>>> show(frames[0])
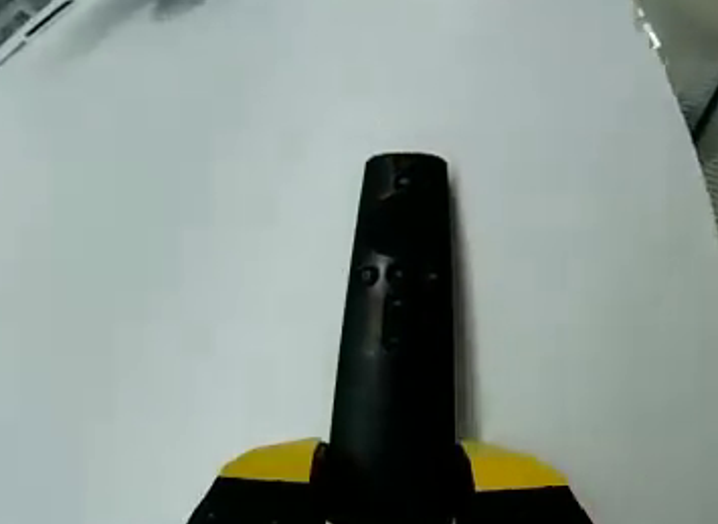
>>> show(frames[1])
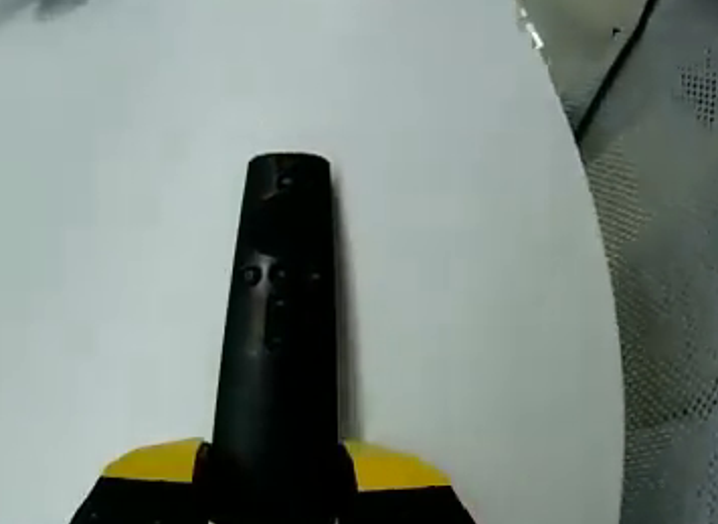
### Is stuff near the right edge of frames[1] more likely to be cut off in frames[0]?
yes

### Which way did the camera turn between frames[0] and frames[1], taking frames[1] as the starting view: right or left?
left

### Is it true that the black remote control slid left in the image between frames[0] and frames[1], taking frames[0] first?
yes

